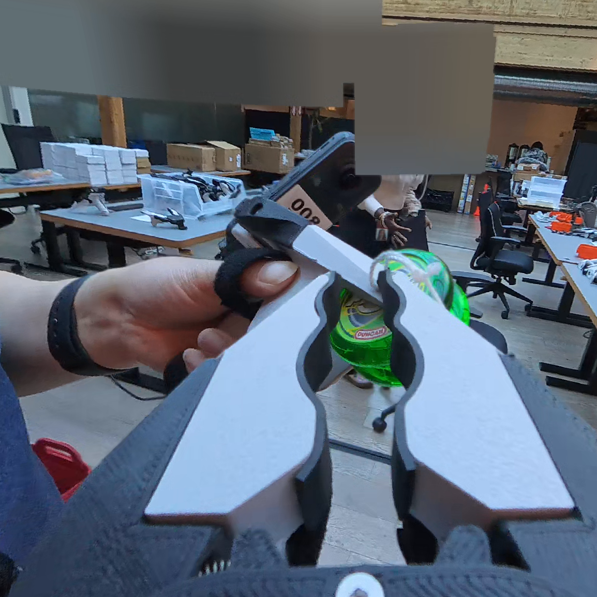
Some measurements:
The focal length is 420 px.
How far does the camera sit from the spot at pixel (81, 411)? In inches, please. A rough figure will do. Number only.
82
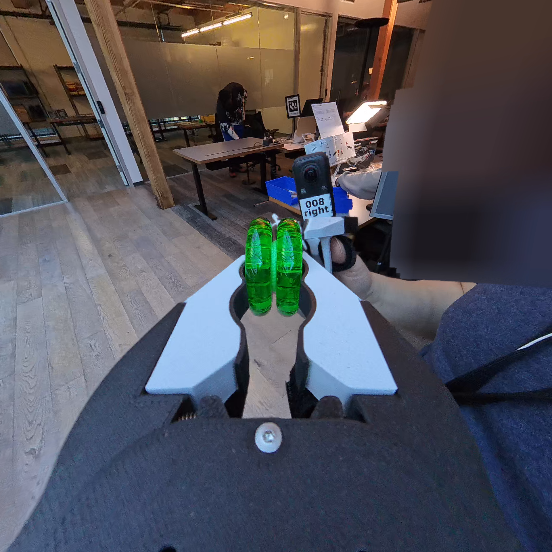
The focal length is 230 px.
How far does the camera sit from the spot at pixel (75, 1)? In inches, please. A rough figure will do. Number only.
111
